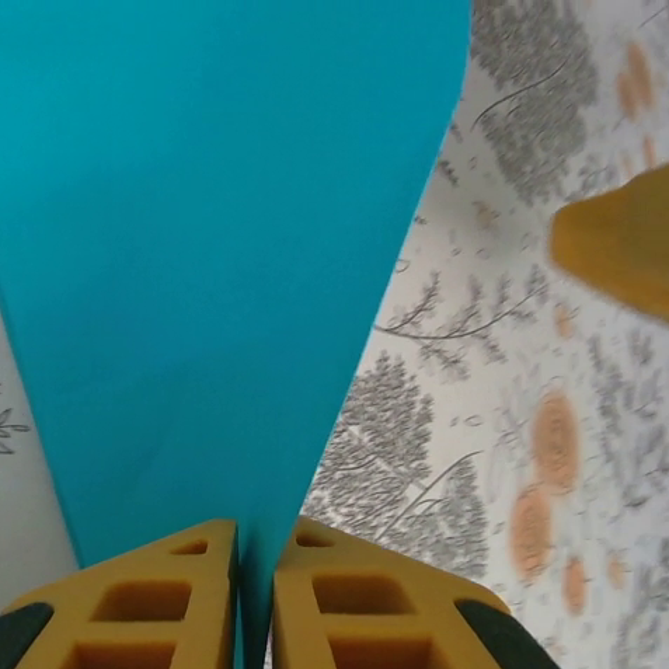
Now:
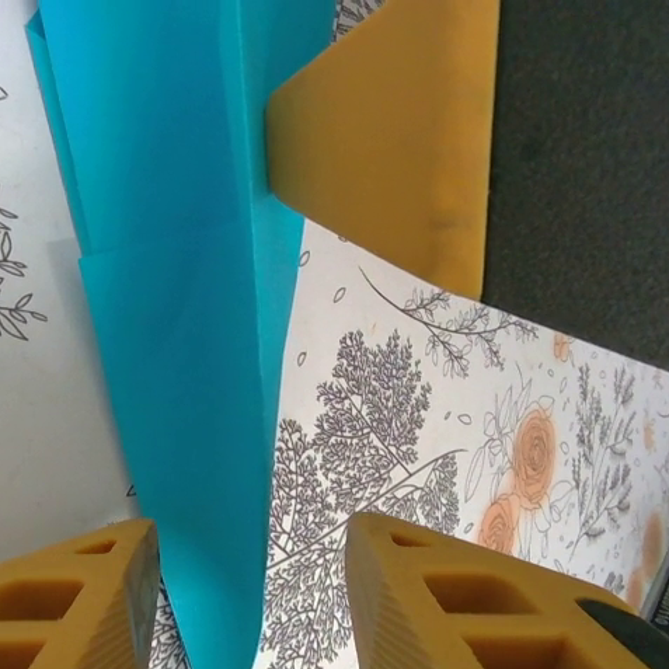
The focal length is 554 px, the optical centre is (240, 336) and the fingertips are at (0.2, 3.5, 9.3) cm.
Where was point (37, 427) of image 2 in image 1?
[37, 532]
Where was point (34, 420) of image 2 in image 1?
[33, 526]
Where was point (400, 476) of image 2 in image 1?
[415, 493]
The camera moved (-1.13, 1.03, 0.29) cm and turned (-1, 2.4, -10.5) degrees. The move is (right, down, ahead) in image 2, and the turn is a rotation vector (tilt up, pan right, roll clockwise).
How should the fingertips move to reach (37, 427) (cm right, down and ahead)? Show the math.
Match in image 1: (37, 532)
Lens distortion: small
Without the rotation = (37, 532) rotated by (1, -2.4, 10.5) degrees = (-21, 482)
Parallax in x = -21 - 37 = -58 px
Pixels from centre = -21 - 240 = -261 px
Depth = (focal length × move right - pixels from centre × move ahead) / parallax = (554 × (-1.13) - (-261) × 0.29) / (-58) = (-626.02 - (-75.69)) / (-58) = -550.33 / (-58) = 9.5 cm
Right of the camera = (x - centre x) × depth / focal length = (37 - 240) × 9.5 / 554 = -3.5 cm
Down from the camera = (y - centre y) × depth / focal length = (427 - 336) × 9.5 / 554 = 1.6 cm
From the fingertips = (right, down, depth) - fingertips = (-3.5, 1.6, 9.5) - (0.2, 3.5, 9.3) = (-3.7, -1.9, 0.2) cm
Is that point where the fingertips would close? maybe
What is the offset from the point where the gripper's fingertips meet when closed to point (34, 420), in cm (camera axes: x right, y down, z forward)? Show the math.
Match in image 1: (33, 526)
Lens distortion: small
Without the rotation = (33, 526) rotated by (1, -2.4, 10.5) degrees = (-24, 475)
Parallax in x = -24 - 34 = -58 px
Pixels from centre = -24 - 240 = -264 px
Depth = (focal length × move right - pixels from centre × move ahead) / parallax = (554 × (-1.13) - (-264) × 0.29) / (-58) = (-626.02 - (-76.56)) / (-58) = -549.46 / (-58) = 9.5 cm
Right of the camera = (x - centre x) × depth / focal length = (34 - 240) × 9.5 / 554 = -3.5 cm
Down from the camera = (y - centre y) × depth / focal length = (420 - 336) × 9.5 / 554 = 1.4 cm
From the fingertips = (right, down, depth) - fingertips = (-3.5, 1.4, 9.5) - (0.2, 3.5, 9.3) = (-3.7, -2.1, 0.2) cm
Is that point where the fingertips would close? no
